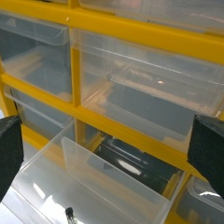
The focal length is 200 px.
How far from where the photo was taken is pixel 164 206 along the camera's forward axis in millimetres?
168

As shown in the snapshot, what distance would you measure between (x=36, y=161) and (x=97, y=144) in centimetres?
8.3

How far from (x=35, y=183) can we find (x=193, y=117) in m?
0.219

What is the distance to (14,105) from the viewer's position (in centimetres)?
28.9

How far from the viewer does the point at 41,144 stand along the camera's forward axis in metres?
0.287

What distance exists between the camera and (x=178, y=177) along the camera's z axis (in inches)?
7.51

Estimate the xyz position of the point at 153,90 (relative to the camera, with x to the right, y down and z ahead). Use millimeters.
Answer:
(31, -17, 161)

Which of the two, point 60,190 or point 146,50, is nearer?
point 146,50

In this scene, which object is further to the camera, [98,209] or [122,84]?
[98,209]

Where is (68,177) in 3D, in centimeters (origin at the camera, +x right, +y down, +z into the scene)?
(-6.1, 9.2, 27.8)

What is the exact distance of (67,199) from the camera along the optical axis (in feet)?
0.838

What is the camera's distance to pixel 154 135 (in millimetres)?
184

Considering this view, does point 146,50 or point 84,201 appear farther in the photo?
point 84,201

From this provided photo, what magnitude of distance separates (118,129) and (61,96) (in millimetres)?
72

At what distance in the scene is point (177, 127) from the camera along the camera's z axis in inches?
6.62

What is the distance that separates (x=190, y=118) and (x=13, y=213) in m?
0.227

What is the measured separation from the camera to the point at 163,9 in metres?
0.126
